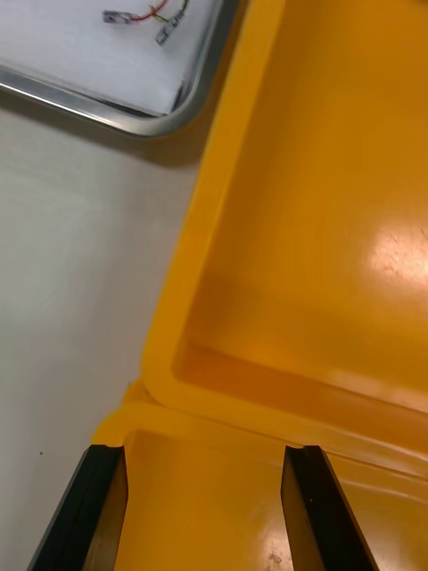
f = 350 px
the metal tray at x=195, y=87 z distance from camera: 21.6 centimetres
